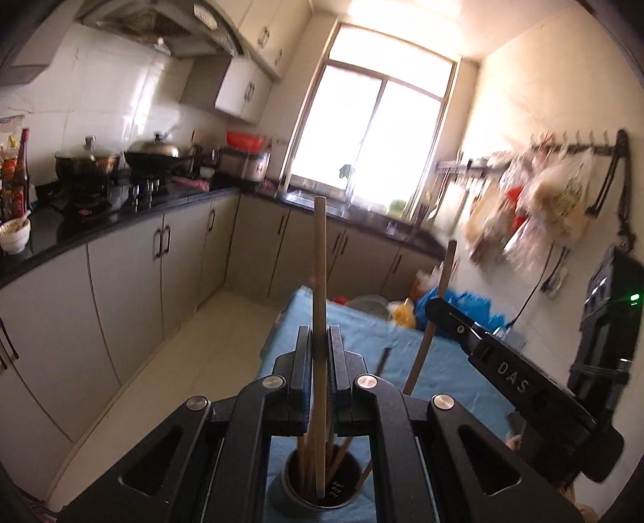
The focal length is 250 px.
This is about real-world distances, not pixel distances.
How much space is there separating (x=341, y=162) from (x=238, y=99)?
3.320 ft

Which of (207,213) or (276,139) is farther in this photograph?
(276,139)

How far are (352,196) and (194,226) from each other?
118.1 centimetres

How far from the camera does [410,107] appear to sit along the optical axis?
170.3 centimetres

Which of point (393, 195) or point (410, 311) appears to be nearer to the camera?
point (410, 311)

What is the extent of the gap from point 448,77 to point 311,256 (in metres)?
2.073

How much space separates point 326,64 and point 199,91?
1.210 metres

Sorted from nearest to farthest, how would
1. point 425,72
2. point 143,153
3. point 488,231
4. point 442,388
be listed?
1. point 442,388
2. point 143,153
3. point 488,231
4. point 425,72

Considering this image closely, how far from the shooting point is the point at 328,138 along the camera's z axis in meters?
1.925

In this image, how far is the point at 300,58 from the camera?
1549 mm

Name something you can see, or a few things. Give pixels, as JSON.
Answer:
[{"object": "dark round utensil holder", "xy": [290, 489]}]

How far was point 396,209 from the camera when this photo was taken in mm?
2006

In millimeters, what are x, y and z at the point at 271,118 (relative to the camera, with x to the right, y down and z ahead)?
(-406, -1281, 1796)

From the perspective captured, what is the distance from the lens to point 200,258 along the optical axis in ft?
4.202

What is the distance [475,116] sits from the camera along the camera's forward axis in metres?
1.391

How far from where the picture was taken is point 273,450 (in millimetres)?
265

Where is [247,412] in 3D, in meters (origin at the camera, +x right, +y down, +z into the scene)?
(-0.021, 0.043, 0.062)

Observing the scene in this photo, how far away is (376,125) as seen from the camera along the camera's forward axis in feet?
5.947
